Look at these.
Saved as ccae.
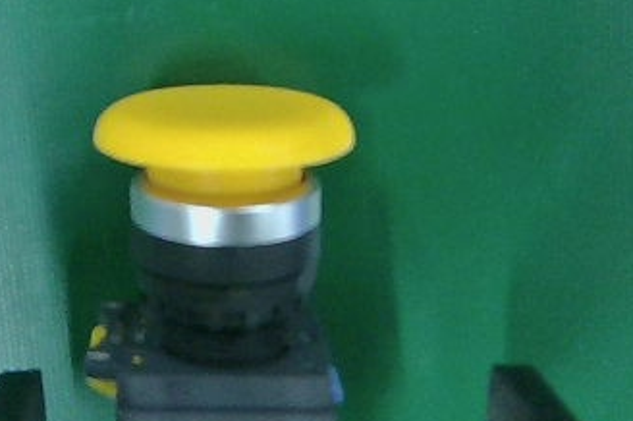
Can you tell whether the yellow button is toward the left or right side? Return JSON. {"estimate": "left"}
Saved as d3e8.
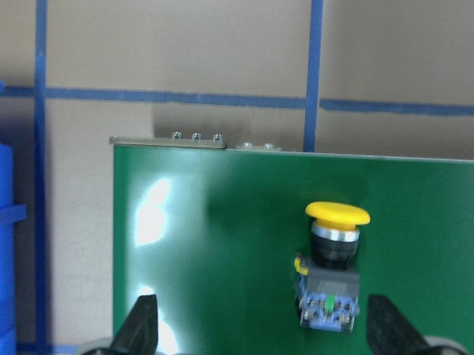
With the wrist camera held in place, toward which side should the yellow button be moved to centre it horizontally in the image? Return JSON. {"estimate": "left"}
